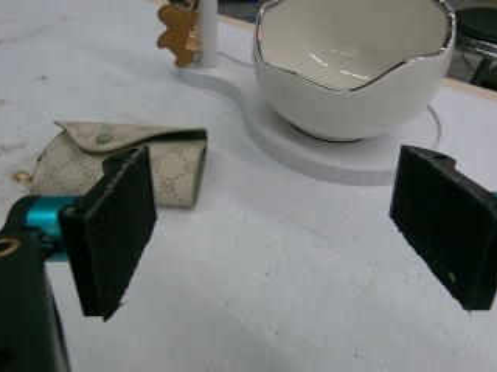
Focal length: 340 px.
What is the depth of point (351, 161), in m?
0.24
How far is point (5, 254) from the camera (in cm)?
6.4
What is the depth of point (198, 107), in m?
0.30
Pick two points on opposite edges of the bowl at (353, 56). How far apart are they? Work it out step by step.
True size ≈ 12.0 cm
Edge pixels: (255, 70), (446, 70)
Size in pixels = 446 - 255 = 191 px
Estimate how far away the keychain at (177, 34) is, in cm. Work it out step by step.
True size ≈ 3.4 cm
Edge pixels: (160, 34), (198, 34)
Size in pixels = 198 - 160 = 38 px
Distance from the camera = focal length · true size / size in pixels = 340 · 3.4 / 38 = 30.4 cm
